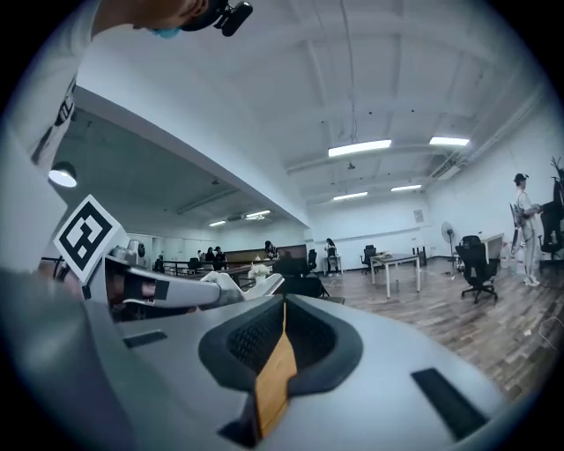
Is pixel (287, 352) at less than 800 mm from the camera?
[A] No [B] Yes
B
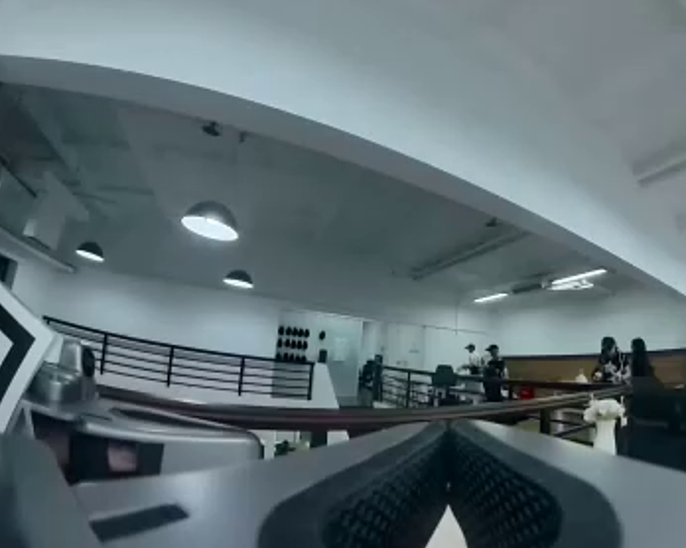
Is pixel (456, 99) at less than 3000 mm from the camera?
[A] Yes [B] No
A
